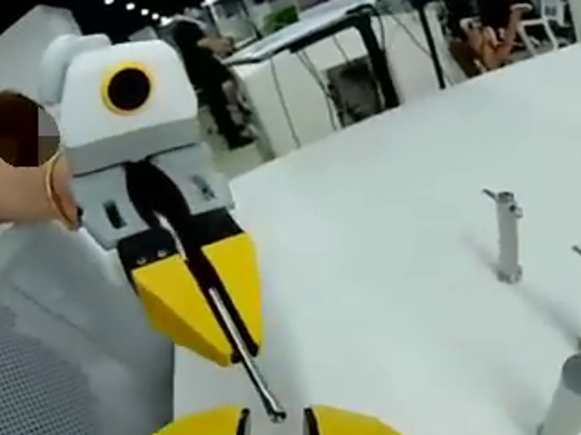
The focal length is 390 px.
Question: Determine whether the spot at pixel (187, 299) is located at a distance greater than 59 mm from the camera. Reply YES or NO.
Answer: YES.

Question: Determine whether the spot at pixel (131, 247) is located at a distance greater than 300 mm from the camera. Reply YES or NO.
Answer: NO.

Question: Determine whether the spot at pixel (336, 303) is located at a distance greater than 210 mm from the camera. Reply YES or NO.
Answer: YES.

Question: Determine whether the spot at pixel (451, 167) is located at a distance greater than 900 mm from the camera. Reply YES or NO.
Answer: NO.

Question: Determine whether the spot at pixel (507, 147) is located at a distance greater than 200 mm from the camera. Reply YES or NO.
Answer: YES.

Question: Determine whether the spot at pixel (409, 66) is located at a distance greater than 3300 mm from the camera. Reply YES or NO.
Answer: NO.

